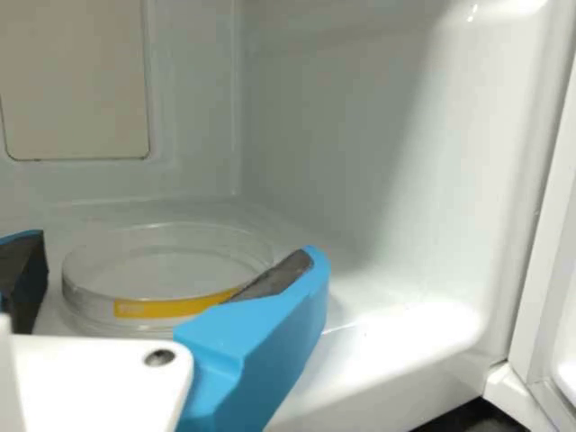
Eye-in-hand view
Measured in 3D, the distance from the spot at 571,144 to the spot at 421,218 is 69 mm.
Between the spot at 522,51 and the spot at 421,218, the greater distance from the camera belongs to the spot at 421,218.
The spot at 527,247 sits 167 mm from the camera.
Measured from the camera, the farther of the spot at 555,148 and the spot at 429,298 is the spot at 429,298.
